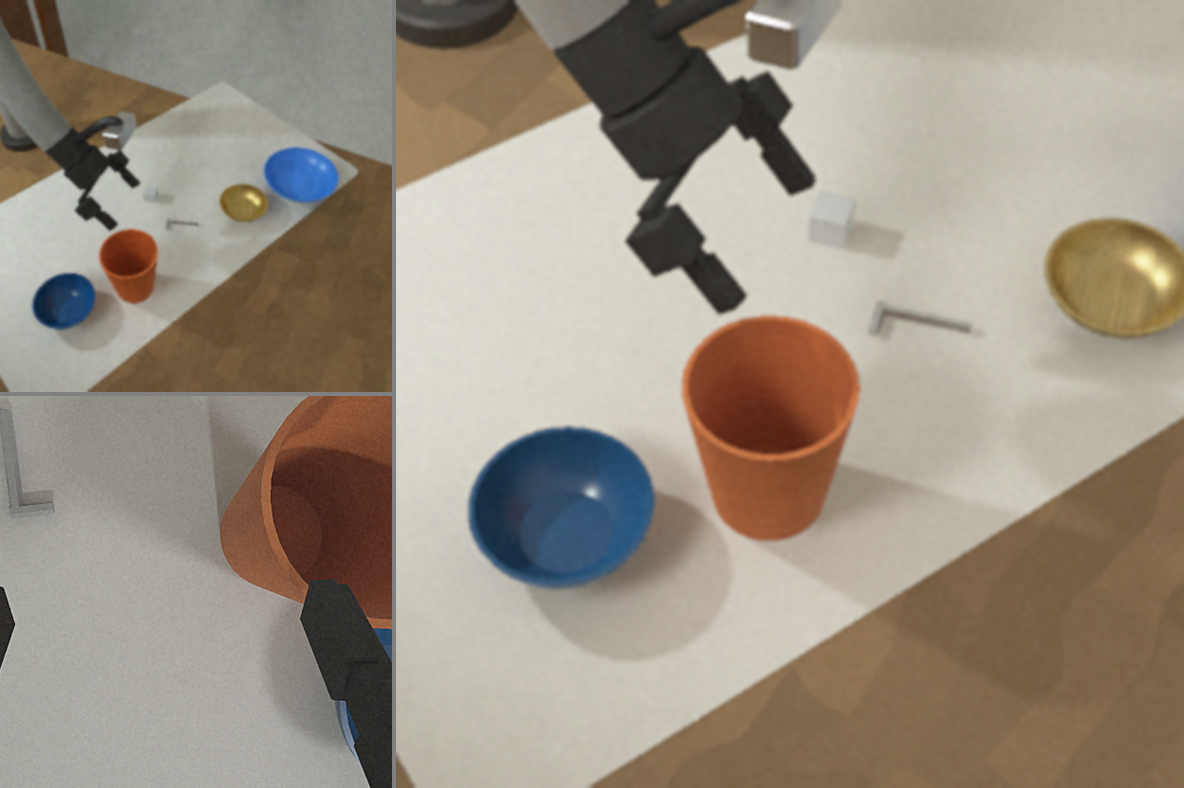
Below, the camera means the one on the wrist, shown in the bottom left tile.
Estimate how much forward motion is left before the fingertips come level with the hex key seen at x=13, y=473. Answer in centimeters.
11 cm
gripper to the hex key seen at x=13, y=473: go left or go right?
Left
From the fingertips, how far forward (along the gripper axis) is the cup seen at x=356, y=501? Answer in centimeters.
9 cm
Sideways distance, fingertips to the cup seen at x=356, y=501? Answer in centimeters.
Right by 10 cm
